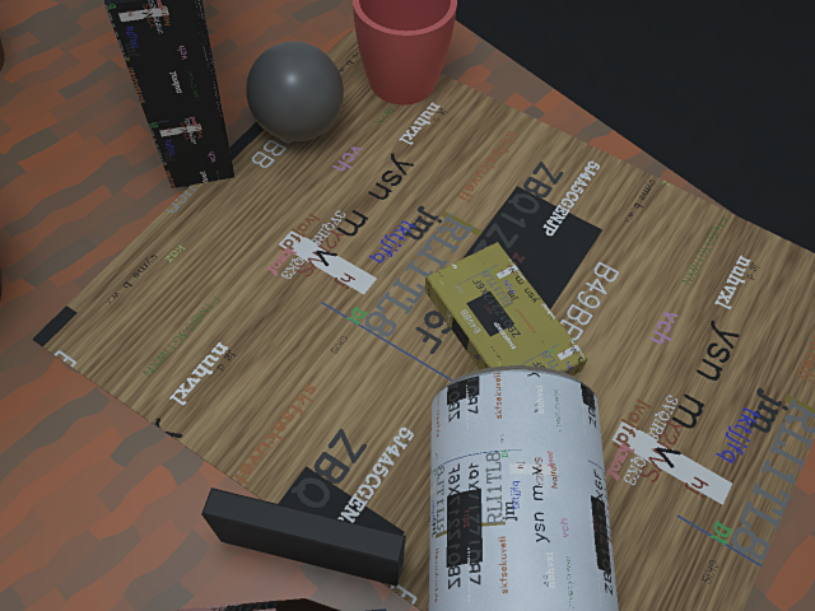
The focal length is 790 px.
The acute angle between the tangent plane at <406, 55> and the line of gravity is 4°.
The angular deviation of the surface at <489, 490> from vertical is 65°.
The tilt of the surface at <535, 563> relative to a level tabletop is 1°.
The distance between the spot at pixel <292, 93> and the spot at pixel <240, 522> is 23.6 centimetres.
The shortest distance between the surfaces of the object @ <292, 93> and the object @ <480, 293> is 11.3 centimetres.
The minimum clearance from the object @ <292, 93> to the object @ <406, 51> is 1.9 centimetres.
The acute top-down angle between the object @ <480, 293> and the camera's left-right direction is 60°.
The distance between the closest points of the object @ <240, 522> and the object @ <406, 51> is 26.4 centimetres.
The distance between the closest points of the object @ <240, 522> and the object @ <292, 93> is 21.5 centimetres.
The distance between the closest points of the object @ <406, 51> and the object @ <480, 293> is 11.9 centimetres.
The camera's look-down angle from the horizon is 60°.
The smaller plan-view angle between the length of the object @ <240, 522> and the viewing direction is 79°.
